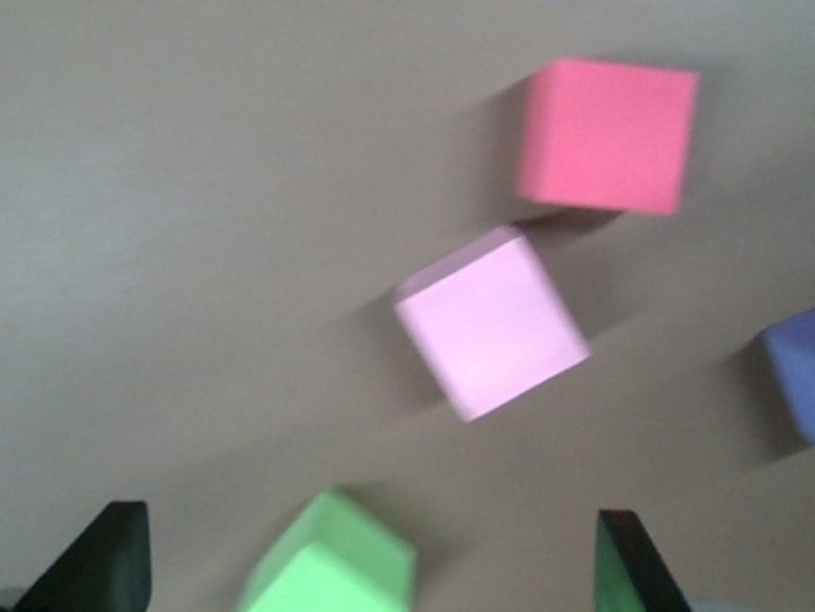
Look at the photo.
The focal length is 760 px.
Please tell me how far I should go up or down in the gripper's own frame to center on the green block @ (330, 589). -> down: 106 mm
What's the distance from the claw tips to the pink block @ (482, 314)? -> roughly 173 mm
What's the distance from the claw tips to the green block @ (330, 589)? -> roughly 208 mm
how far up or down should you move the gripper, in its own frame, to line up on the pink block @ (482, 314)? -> up: 24 mm
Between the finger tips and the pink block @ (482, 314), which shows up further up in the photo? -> the pink block @ (482, 314)
